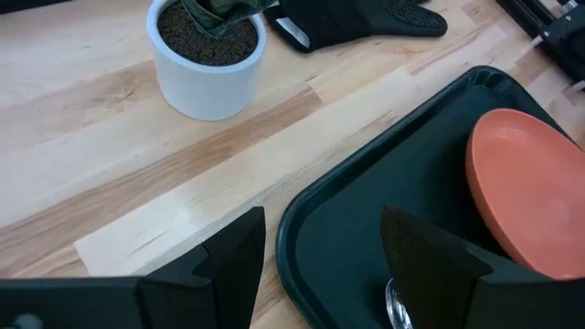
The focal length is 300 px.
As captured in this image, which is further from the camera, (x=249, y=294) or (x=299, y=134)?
(x=299, y=134)

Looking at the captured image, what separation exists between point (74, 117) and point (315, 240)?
24.2 cm

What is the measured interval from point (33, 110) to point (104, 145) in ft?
0.213

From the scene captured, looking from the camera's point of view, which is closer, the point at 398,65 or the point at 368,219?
the point at 368,219

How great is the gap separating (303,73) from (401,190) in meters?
0.177

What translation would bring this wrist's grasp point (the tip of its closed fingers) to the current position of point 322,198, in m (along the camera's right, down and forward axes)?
(0.016, 0.011, 0.179)

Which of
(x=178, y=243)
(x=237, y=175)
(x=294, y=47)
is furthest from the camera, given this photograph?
(x=294, y=47)

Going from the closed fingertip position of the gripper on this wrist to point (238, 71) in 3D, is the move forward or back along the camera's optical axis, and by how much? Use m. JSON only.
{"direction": "forward", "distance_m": 0.127}

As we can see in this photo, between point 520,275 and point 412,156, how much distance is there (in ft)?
1.013

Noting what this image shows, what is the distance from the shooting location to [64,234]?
224 millimetres

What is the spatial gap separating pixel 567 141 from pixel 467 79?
0.501ft

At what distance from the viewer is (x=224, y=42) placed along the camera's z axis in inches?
9.61

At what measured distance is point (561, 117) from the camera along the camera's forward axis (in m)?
0.483

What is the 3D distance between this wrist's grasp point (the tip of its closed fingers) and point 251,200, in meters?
0.175

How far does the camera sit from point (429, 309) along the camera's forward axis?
2.92 inches

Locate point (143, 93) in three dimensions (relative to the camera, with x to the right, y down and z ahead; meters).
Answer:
(-0.146, -0.072, 0.285)

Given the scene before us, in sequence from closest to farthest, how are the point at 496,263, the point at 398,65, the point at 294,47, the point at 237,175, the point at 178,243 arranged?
the point at 496,263 → the point at 178,243 → the point at 237,175 → the point at 294,47 → the point at 398,65

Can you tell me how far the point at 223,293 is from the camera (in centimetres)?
6.3

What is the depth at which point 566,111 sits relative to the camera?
0.494m

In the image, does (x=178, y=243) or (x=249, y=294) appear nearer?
(x=249, y=294)

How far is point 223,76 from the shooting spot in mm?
234

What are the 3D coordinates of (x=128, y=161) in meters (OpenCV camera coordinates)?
(-0.146, -0.006, 0.258)

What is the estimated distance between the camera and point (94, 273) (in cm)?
22.0

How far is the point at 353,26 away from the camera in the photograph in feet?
1.270

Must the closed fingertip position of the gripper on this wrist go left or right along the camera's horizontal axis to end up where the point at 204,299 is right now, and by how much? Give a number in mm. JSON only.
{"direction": "left", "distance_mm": 27}

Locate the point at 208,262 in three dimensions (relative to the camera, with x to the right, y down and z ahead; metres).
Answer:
(-0.019, 0.021, 0.065)

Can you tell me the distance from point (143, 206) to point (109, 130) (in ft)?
0.258
